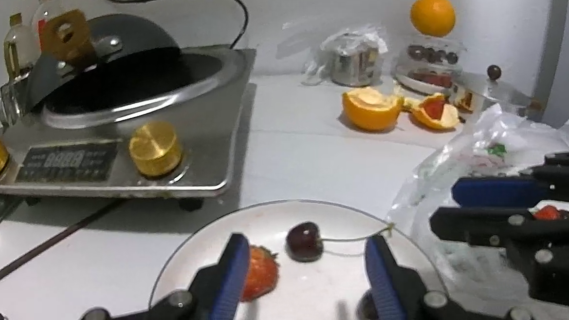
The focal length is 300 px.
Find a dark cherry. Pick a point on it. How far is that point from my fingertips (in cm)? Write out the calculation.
Where the fingertips would meet: pixel (304, 245), depth ≈ 13.1 cm
Dark cherry: pixel (302, 243), depth ≈ 20.6 cm
Ahead = object depth - fingertip depth = 20.6 - 13.1 = 7.5 cm
Right of the fingertips ≈ -0.1 cm
Down from the fingertips ≈ 1.9 cm
Straight-line distance = sqrt(ahead^2 + right^2 + down^2) = sqrt(7.5^2 + (-0.1)^2 + 1.9^2) = 7.7 cm
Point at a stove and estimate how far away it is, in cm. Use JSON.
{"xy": [100, 136], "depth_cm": 23.0}
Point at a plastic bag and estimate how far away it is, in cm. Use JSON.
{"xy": [502, 144], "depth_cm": 27.4}
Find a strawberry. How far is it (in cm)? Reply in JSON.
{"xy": [264, 270], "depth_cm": 18.0}
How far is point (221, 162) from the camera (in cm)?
21.6
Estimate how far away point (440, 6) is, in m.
0.480
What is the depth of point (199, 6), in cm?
53.3
